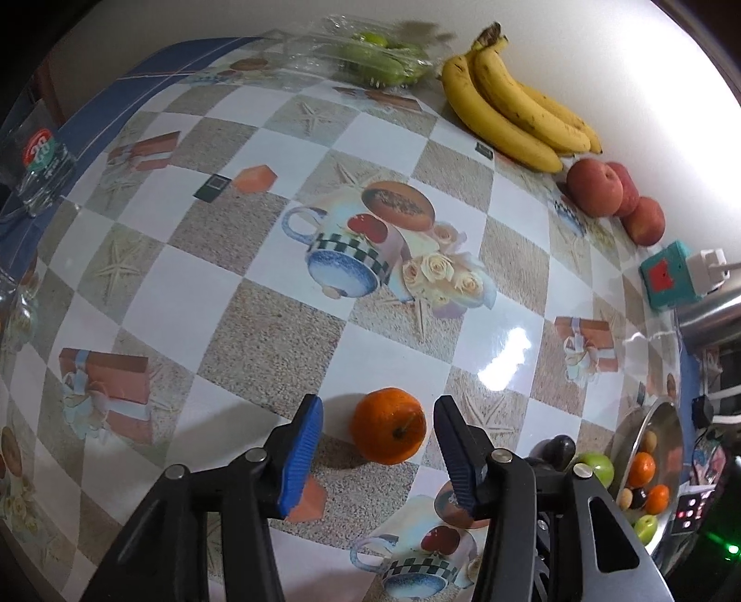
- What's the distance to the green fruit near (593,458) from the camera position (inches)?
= 5.6
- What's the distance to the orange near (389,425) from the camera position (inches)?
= 4.8
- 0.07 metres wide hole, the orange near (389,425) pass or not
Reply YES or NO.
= YES.
